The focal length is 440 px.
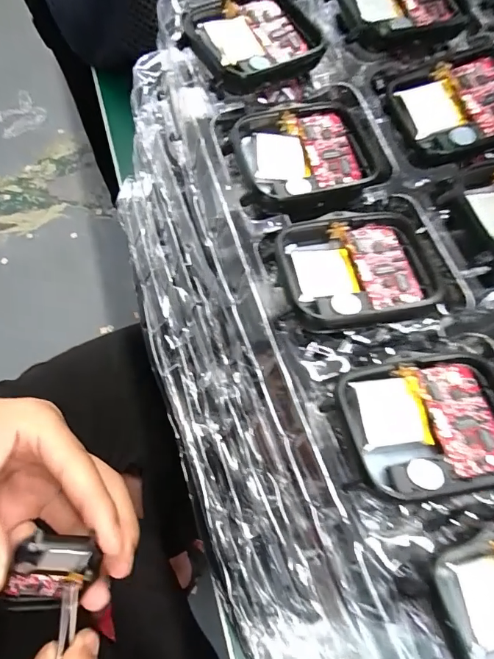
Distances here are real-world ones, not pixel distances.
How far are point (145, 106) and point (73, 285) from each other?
0.99 m

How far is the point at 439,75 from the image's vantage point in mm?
175

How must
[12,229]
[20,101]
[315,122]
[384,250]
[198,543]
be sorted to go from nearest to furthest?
[384,250]
[315,122]
[198,543]
[12,229]
[20,101]

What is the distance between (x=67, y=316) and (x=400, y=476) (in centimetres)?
113.7

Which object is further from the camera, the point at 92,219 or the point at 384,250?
the point at 92,219

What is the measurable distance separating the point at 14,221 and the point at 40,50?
17.81 inches

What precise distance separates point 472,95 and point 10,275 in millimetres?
1162

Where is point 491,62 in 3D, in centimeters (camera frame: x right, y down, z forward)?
(8.1, -8.8, 17.4)

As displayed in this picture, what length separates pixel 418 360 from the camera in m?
0.13

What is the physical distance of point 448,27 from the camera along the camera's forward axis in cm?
18.6

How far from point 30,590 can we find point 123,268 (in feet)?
3.31

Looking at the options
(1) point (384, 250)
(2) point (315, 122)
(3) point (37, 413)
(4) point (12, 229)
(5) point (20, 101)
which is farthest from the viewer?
(5) point (20, 101)

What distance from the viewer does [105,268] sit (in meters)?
1.12

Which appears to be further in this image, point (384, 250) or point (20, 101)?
point (20, 101)

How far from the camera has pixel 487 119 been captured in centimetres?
16.7

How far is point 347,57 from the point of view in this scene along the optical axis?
182 millimetres

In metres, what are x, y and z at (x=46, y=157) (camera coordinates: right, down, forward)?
(-0.551, -0.459, 1.221)

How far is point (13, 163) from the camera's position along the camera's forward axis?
1.25 metres

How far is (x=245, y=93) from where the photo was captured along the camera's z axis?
168 mm

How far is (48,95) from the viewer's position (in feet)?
4.09

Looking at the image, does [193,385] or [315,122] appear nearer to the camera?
[315,122]

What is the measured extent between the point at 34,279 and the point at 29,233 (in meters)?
0.12

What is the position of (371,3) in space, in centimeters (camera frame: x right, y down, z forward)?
(4.4, -11.8, 18.9)
